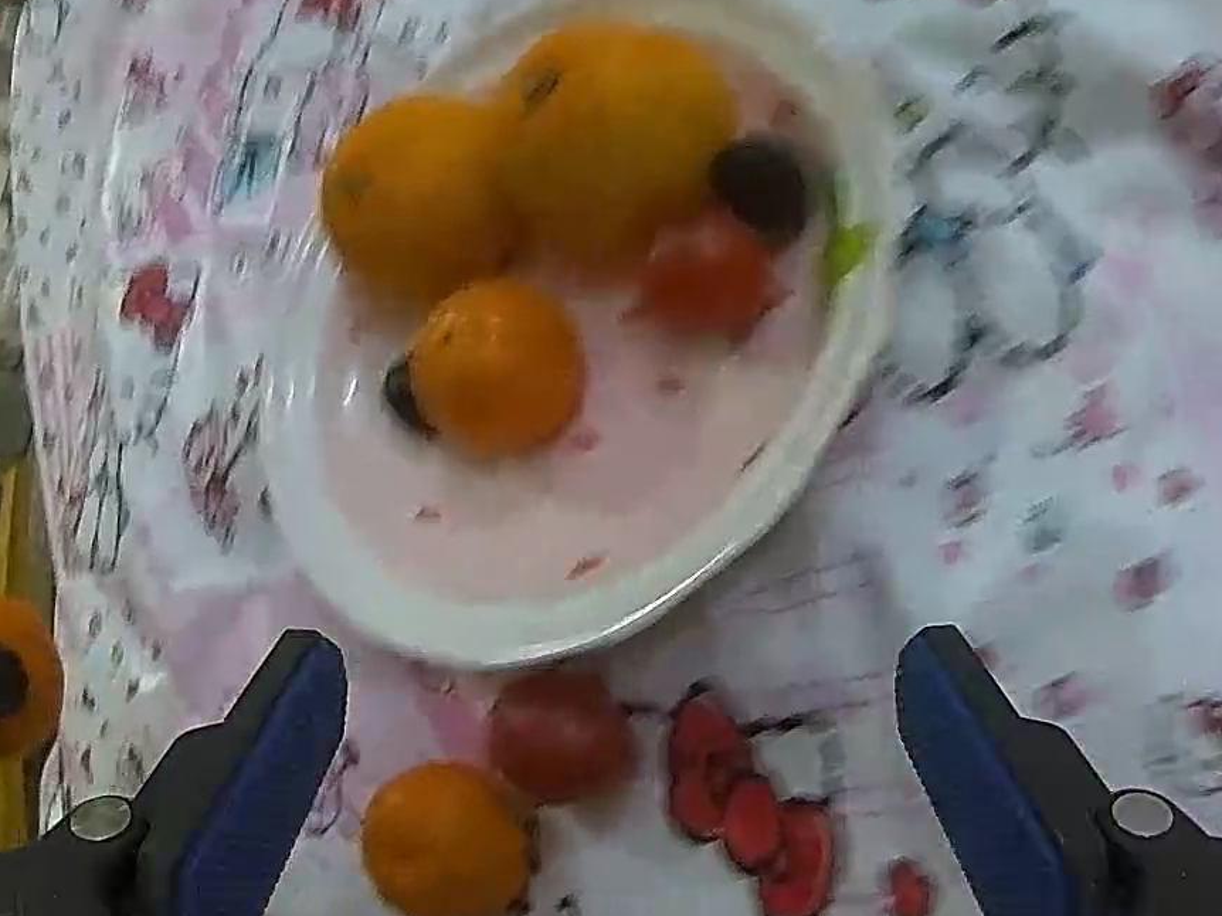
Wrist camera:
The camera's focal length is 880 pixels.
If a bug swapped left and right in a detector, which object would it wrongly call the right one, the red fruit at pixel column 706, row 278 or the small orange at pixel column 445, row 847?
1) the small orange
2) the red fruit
1

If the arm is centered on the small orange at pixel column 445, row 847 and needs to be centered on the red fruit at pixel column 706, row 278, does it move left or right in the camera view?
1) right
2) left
1

